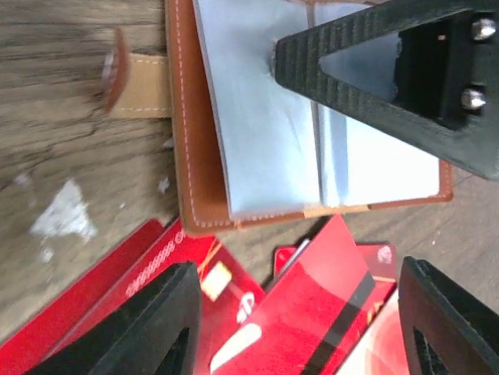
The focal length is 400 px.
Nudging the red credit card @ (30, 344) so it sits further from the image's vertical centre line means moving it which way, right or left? left
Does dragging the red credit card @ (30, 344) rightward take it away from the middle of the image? no
